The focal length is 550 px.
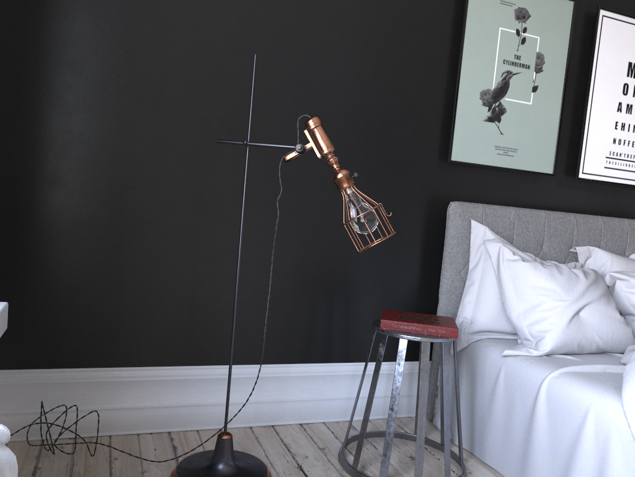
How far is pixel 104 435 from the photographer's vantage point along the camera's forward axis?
267 centimetres

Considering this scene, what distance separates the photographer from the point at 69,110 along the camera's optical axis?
250cm

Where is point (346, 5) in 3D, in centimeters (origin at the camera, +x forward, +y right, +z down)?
(291, 15, -129)

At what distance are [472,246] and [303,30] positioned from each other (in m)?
1.49

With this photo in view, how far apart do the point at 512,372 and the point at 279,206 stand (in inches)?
55.7

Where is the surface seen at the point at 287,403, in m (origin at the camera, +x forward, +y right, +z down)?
(3.01, -0.16, 0.84)

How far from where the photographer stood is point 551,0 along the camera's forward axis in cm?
331

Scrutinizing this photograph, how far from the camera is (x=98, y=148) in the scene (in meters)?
2.56

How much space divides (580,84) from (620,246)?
107cm

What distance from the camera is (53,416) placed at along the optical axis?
8.49 ft

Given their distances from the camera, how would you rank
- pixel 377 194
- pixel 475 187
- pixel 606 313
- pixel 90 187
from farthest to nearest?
pixel 475 187, pixel 377 194, pixel 606 313, pixel 90 187

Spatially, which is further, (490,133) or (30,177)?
(490,133)

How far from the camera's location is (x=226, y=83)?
274cm

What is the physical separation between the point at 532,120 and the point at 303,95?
1464 mm

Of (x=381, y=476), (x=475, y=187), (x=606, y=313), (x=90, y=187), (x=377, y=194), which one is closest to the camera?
(x=381, y=476)

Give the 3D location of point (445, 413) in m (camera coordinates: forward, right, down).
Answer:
(2.44, 0.57, 0.72)

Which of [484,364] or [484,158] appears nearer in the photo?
[484,364]

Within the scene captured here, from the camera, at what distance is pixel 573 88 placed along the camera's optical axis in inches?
138

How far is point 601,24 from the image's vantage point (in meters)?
3.46

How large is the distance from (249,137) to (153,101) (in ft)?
2.25

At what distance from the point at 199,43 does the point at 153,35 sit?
0.71 feet

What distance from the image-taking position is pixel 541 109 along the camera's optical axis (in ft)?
11.1

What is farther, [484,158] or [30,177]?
[484,158]
